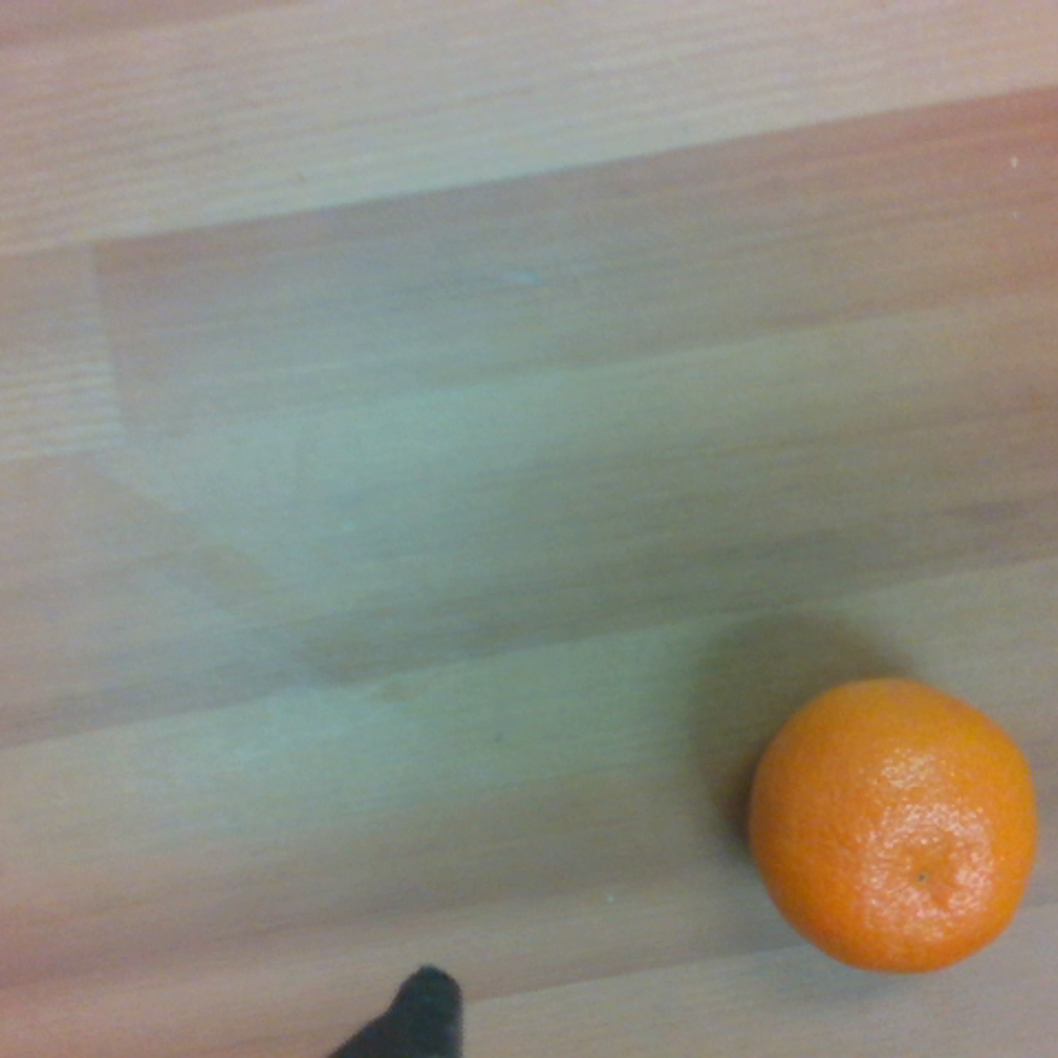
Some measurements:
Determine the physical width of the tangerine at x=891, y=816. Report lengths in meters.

0.051

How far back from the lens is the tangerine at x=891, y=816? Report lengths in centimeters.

23.8

